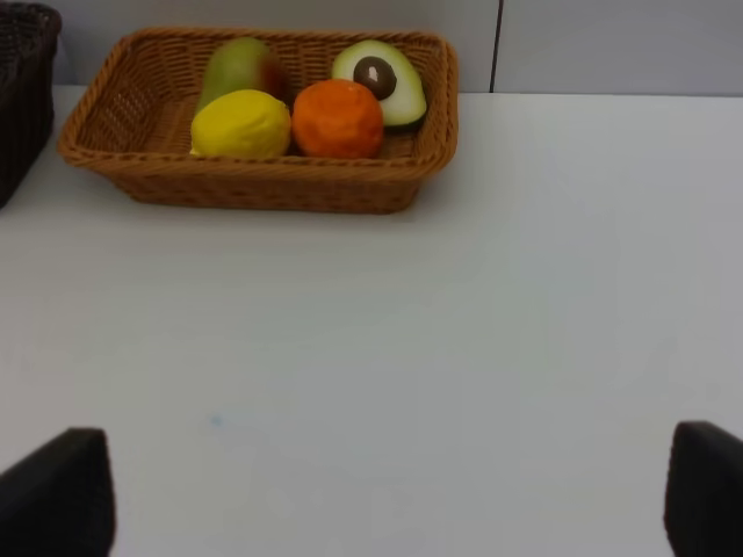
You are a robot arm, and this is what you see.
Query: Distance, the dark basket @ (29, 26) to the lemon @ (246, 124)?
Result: Just about 23.0 centimeters.
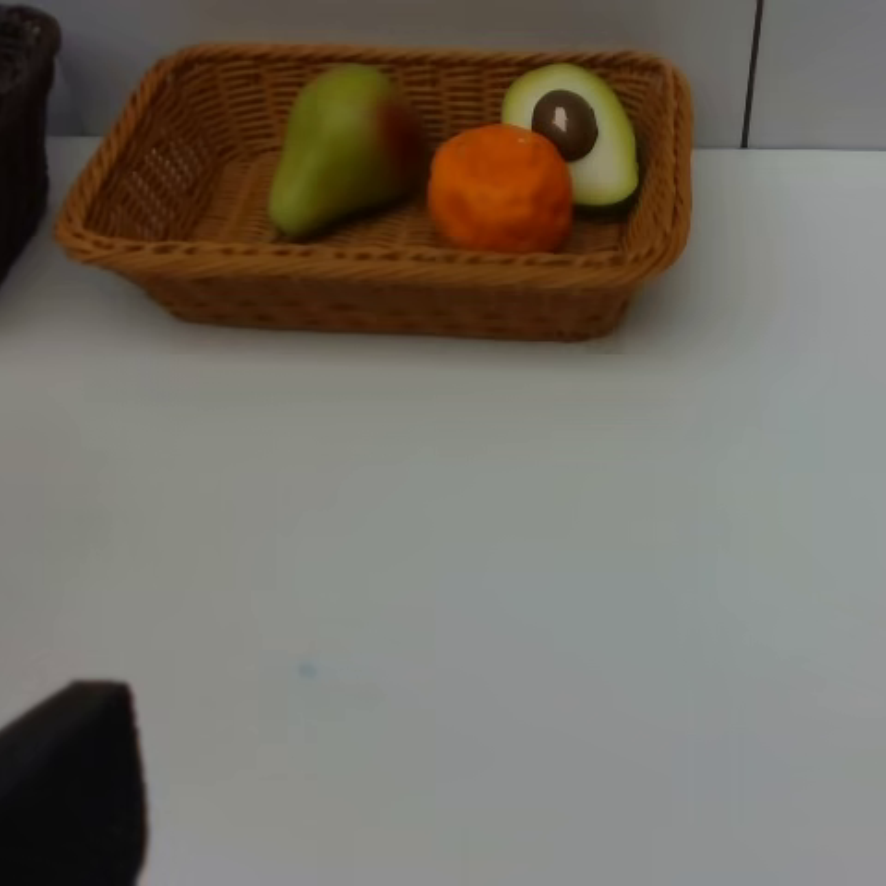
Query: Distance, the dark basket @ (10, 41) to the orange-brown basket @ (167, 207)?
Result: Just about 12.3 centimeters.
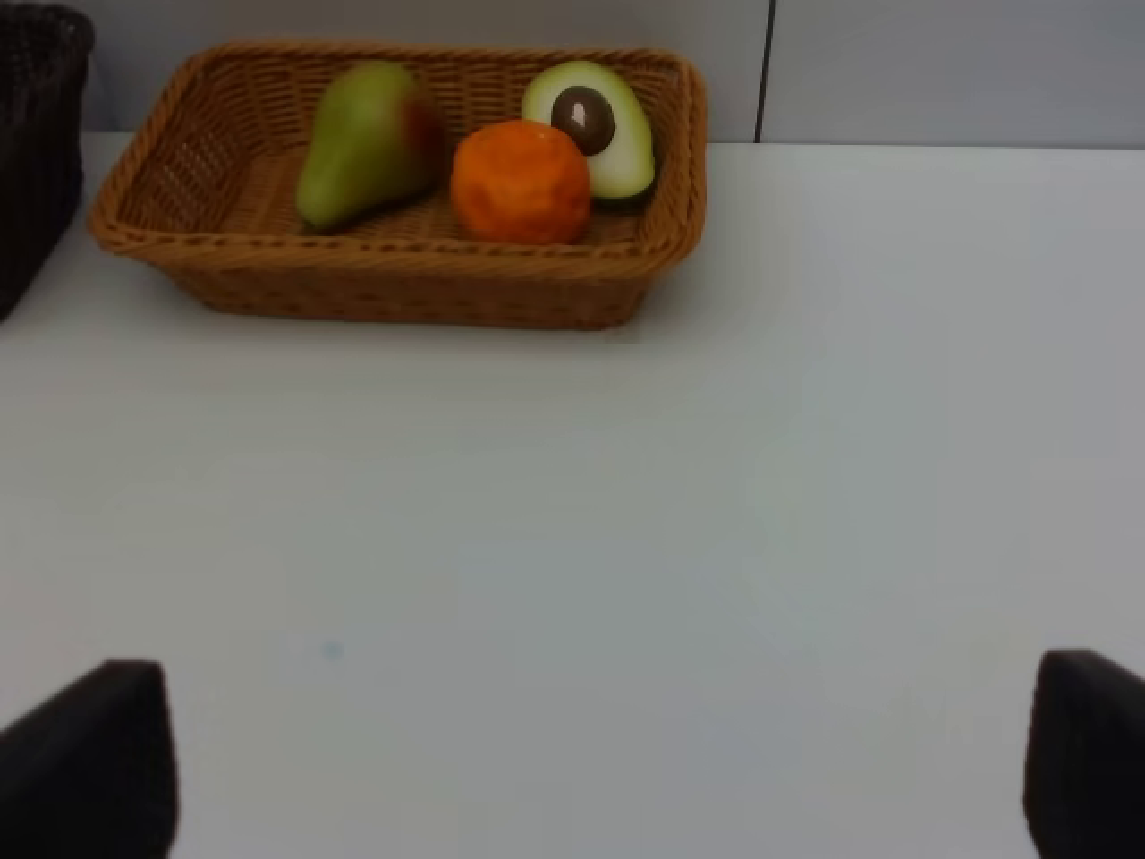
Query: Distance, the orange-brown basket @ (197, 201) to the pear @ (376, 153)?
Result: Just about 10.7 centimeters.
